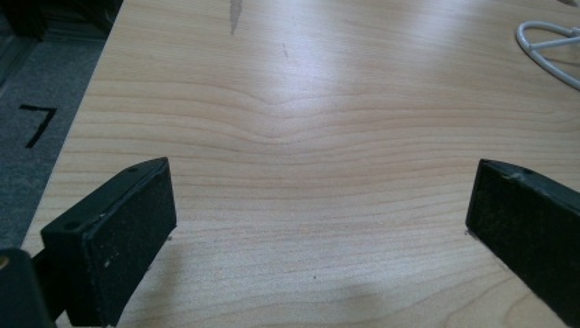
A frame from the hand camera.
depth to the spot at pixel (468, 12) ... 31 centimeters.
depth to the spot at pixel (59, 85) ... 105 centimeters.
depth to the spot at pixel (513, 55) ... 27 centimeters.
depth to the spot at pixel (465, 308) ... 11 centimeters.
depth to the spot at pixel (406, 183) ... 15 centimeters.
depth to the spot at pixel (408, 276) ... 12 centimeters.
